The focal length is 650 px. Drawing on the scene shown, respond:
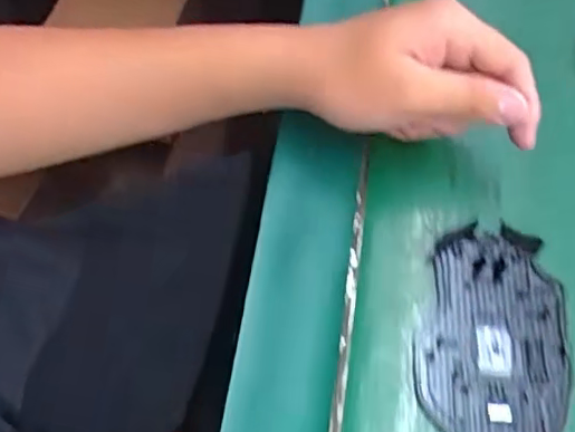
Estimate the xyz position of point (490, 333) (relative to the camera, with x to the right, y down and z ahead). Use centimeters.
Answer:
(10.1, 5.8, 33.0)

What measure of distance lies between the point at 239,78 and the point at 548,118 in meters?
0.22

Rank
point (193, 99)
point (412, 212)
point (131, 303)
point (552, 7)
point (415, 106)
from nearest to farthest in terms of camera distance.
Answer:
point (415, 106) → point (193, 99) → point (412, 212) → point (131, 303) → point (552, 7)

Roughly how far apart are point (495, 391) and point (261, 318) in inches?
4.78

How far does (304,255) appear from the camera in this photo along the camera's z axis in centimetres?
35.6

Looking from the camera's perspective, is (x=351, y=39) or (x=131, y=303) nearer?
(x=351, y=39)

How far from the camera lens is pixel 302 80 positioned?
0.34 meters

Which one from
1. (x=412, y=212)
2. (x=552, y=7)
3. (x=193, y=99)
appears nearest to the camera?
(x=193, y=99)

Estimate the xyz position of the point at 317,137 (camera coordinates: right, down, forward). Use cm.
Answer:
(1.7, -4.6, 37.4)

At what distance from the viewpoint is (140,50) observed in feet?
1.15

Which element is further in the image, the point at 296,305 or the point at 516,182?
the point at 516,182

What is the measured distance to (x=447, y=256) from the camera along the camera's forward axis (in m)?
0.35

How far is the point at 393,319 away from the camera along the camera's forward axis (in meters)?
0.34

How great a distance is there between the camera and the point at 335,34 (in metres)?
0.33

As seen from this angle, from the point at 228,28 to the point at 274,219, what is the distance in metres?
0.11

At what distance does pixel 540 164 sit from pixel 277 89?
0.21 meters

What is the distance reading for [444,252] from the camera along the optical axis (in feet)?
1.15

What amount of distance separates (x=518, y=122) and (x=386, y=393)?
14.9 centimetres

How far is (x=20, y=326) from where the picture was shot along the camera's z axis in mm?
444

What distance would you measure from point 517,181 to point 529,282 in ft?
0.41

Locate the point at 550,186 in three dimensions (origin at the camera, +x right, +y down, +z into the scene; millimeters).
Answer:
(177, -20, 439)

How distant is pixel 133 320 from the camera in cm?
48.2

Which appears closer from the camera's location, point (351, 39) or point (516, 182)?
point (351, 39)
